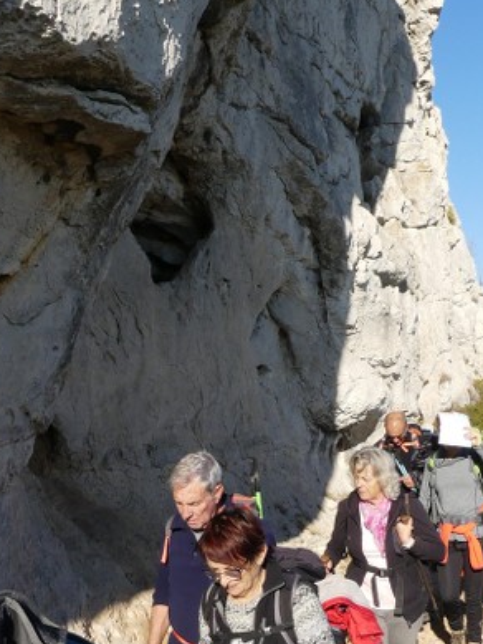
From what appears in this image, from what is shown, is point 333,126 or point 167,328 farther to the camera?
point 333,126

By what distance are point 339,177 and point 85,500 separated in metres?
6.48

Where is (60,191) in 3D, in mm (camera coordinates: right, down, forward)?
(-1224, -868, 5557)

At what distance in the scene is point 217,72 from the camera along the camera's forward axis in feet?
28.8

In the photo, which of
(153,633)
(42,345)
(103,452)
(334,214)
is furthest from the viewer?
(334,214)

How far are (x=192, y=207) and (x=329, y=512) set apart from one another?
4.59 meters

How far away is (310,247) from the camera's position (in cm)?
1143

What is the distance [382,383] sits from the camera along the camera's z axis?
1341cm

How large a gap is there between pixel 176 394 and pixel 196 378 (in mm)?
429

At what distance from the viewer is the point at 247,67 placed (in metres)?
10.1

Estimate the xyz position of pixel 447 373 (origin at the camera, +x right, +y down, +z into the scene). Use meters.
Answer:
(4.84, 1.23, 18.85)

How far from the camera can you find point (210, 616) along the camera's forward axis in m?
3.15

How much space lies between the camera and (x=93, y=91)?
5017 mm

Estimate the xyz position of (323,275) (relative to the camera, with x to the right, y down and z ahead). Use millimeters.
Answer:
(1198, -653, 11891)

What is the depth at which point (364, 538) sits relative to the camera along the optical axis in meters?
5.05

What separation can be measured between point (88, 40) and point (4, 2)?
577 millimetres

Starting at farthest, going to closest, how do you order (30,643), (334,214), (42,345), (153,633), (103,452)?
(334,214) → (103,452) → (42,345) → (153,633) → (30,643)

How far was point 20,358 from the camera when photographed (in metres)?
5.87

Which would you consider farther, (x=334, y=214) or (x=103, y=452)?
(x=334, y=214)

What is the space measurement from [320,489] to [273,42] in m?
5.99

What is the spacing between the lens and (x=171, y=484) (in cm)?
397

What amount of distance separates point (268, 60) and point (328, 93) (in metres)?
1.65

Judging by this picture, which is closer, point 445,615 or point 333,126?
point 445,615
